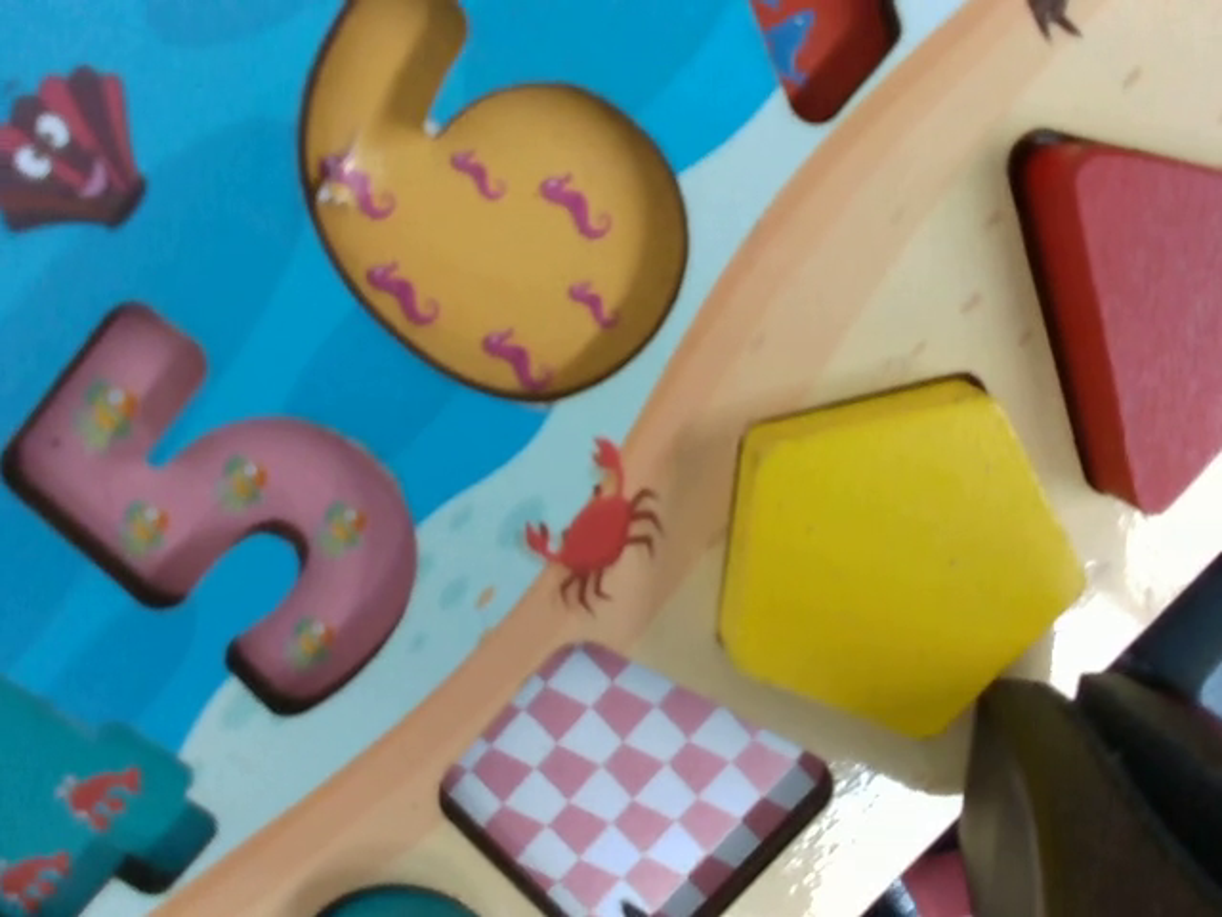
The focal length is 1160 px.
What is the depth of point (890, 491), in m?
0.11
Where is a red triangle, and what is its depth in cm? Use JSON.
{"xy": [1137, 325], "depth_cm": 10.8}
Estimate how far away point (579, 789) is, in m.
0.13
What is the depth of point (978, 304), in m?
0.11
